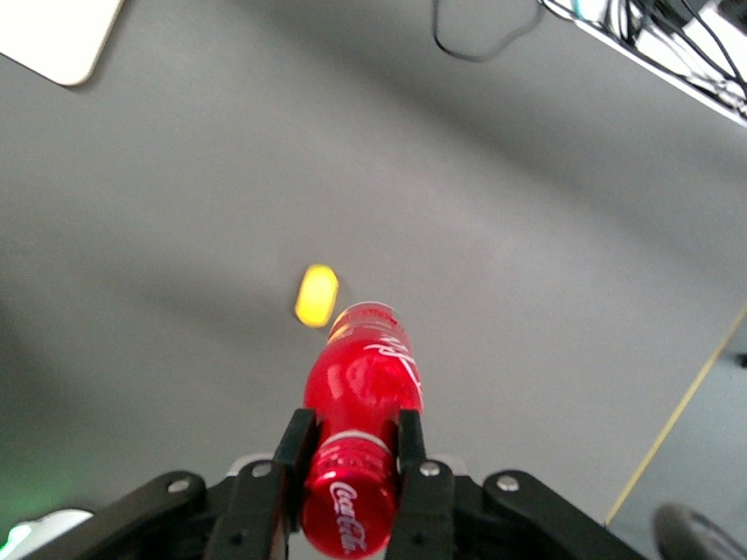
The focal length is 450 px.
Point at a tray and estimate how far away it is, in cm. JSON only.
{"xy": [50, 35], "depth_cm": 56.9}
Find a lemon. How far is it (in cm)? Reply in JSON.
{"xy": [316, 294], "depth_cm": 56.9}
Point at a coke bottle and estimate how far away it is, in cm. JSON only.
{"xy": [365, 375], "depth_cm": 15.4}
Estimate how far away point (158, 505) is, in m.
0.096
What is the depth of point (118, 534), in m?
0.087
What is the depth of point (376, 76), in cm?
58.1
